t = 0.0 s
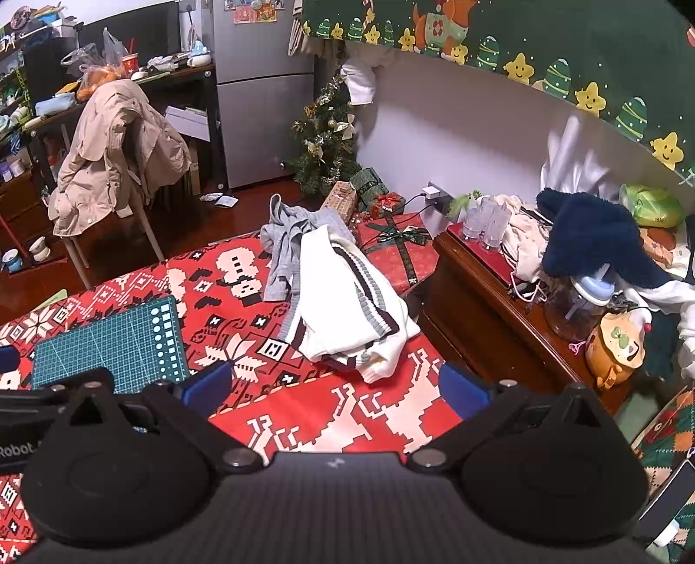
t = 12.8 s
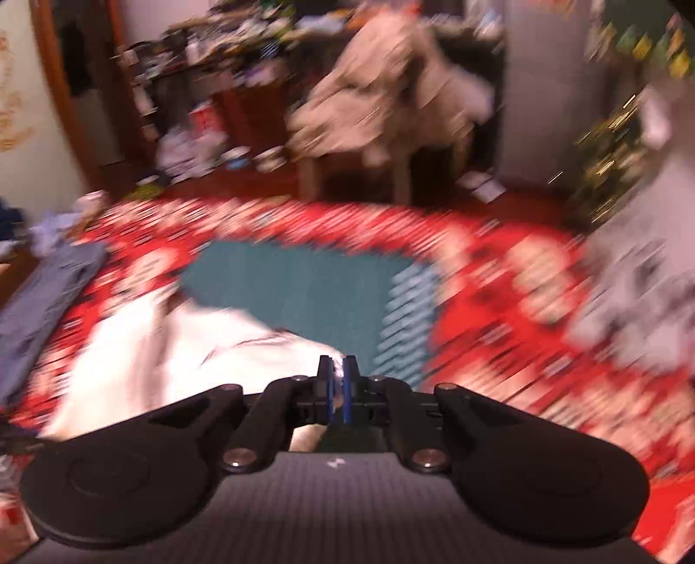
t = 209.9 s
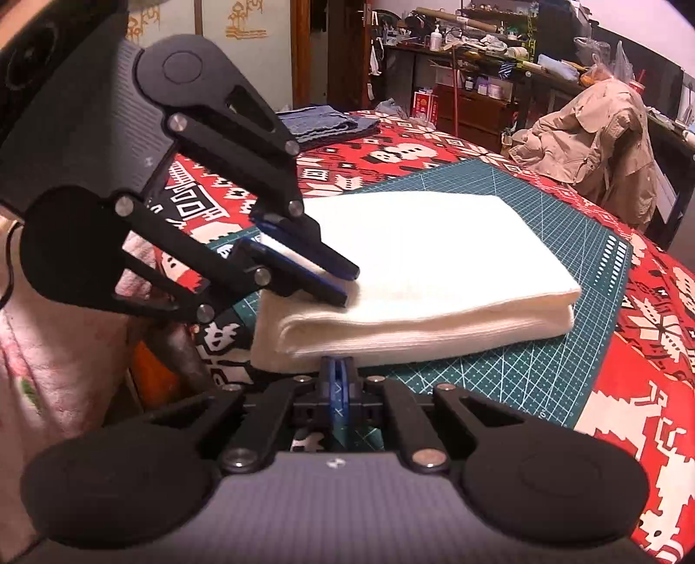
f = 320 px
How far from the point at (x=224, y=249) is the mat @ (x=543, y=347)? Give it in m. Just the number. 0.263
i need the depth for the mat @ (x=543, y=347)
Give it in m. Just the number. 0.187
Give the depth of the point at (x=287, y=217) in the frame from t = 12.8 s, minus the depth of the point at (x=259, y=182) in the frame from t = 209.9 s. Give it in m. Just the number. 0.286
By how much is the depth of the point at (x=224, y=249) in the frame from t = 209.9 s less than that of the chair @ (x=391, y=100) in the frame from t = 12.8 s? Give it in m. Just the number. 0.493
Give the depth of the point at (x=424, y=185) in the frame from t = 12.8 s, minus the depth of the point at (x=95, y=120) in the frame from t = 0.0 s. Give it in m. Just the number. 0.654
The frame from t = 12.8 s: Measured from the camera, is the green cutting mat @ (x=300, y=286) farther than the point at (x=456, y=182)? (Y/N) N
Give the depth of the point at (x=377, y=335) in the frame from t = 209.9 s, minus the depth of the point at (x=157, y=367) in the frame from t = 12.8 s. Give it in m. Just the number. -0.063
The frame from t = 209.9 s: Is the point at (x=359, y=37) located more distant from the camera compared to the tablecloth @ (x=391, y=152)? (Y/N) Y
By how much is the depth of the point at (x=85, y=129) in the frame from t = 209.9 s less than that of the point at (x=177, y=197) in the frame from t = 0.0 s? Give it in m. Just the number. 1.375
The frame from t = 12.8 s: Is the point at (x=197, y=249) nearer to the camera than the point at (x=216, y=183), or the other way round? point at (x=197, y=249)
